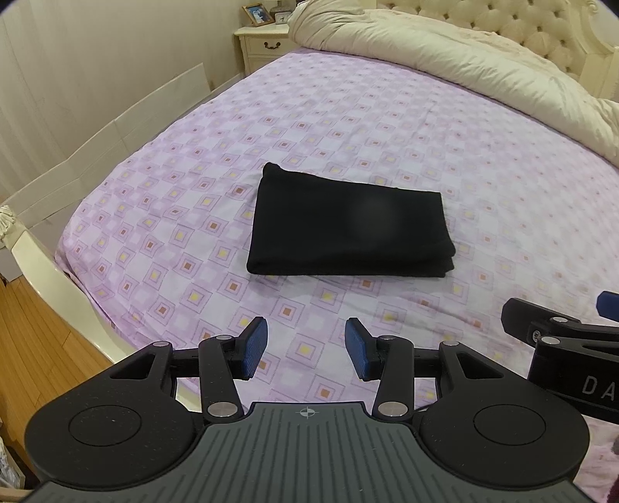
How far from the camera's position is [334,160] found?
1.681 feet

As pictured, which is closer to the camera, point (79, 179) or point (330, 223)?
point (330, 223)

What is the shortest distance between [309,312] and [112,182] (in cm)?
56.1

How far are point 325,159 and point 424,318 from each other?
1.100 feet

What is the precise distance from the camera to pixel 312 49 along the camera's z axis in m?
0.975

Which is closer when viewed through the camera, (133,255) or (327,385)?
(327,385)

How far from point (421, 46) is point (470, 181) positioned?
67.3cm

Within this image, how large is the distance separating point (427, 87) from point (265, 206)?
26.87 inches

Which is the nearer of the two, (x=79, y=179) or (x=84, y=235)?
(x=84, y=235)

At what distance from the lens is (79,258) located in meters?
0.432

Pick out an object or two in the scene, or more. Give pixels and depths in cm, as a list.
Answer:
- lilac patterned bedsheet (387, 115): 60.9 cm

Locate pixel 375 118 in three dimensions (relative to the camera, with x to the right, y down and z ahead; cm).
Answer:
(15.6, -31.7, 60.1)

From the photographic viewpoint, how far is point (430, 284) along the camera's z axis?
36.3 cm

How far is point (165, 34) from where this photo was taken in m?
1.110

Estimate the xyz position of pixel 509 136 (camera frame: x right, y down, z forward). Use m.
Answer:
(0.543, -0.319, 0.580)

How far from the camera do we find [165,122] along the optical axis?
4.805ft

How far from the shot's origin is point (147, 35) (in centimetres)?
101.6

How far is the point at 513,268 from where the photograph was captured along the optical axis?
36.8 centimetres
